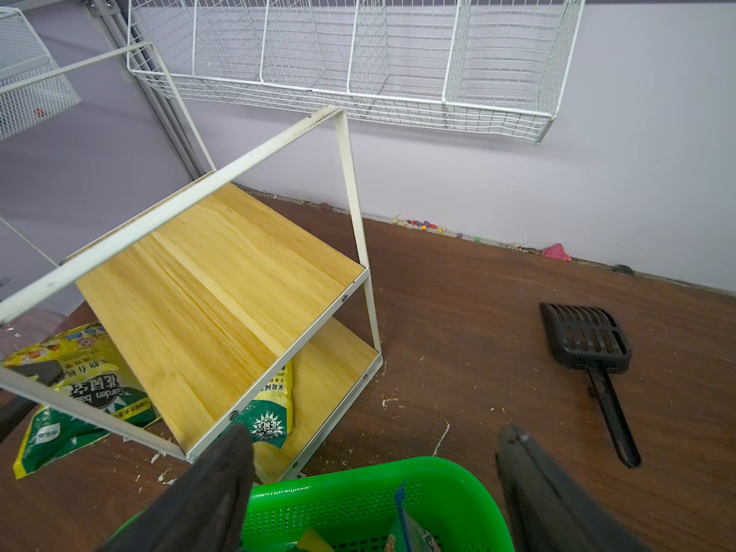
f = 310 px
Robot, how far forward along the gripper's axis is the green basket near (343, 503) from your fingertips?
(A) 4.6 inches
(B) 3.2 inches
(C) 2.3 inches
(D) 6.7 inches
A
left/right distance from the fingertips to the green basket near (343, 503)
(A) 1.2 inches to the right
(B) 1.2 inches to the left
B
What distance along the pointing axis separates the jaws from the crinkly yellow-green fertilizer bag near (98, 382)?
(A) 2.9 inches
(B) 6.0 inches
B
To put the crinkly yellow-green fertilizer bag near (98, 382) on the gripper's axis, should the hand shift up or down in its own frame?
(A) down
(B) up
A
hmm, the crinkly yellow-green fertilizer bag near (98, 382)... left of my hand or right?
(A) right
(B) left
B
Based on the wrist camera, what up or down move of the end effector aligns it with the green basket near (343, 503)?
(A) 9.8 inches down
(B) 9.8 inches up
A
